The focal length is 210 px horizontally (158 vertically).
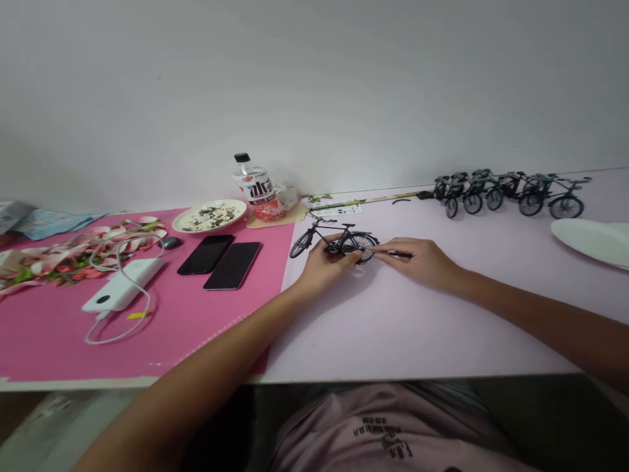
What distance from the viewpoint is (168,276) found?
0.49 meters

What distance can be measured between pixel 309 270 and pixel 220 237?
340mm

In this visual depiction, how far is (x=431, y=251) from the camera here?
29.3 cm

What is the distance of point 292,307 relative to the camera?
29.8cm

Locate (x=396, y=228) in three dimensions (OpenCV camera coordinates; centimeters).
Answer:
(19.9, -2.3, 48.4)

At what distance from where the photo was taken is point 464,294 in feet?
0.91

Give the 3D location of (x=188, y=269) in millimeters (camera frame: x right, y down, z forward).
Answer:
(-279, 101, 491)

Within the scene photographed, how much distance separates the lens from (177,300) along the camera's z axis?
16.77 inches

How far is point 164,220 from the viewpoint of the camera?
74.3 centimetres

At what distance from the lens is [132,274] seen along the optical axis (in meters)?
0.47

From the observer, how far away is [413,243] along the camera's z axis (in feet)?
1.02

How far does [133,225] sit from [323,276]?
767 millimetres

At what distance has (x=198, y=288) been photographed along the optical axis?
0.45 meters

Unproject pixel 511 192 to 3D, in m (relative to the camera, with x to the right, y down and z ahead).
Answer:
(0.509, -0.150, 0.484)

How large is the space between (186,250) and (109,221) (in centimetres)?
45.9

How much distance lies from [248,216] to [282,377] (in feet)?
1.77
